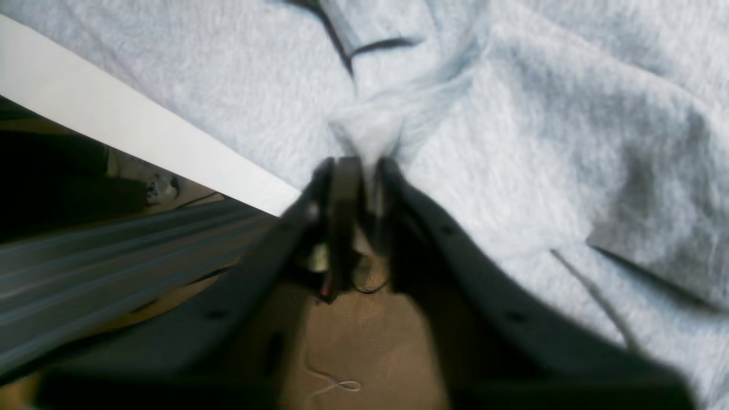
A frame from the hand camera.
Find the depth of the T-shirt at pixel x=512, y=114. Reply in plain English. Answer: In camera coordinates, the T-shirt at pixel x=512, y=114 has a depth of 5.0 inches.
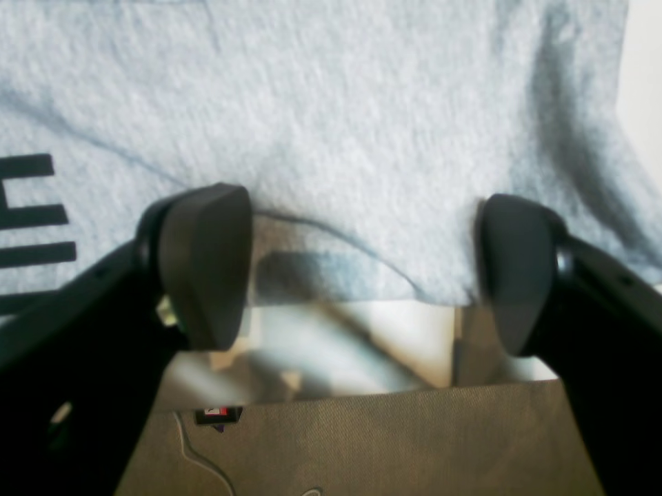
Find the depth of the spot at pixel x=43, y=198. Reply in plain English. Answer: In camera coordinates, the spot at pixel x=43, y=198 has a depth of 4.8 inches.
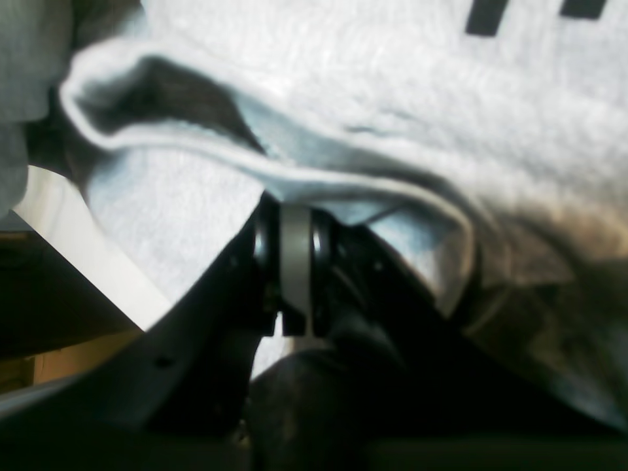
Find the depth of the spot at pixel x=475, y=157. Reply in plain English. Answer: In camera coordinates, the spot at pixel x=475, y=157 has a depth of 3.3 inches.
